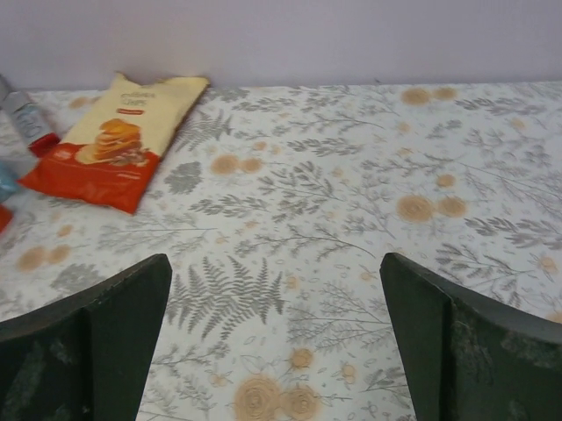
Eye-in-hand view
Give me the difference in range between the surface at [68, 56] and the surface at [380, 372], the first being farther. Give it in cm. 36.0 centimeters
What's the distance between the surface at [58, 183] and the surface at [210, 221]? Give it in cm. 24.9 centimeters
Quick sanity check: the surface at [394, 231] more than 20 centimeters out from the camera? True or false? true
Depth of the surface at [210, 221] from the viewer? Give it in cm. 48.2 centimeters
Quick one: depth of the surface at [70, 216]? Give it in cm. 53.6 centimeters
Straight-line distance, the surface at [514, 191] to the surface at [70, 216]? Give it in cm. 57.2 centimeters
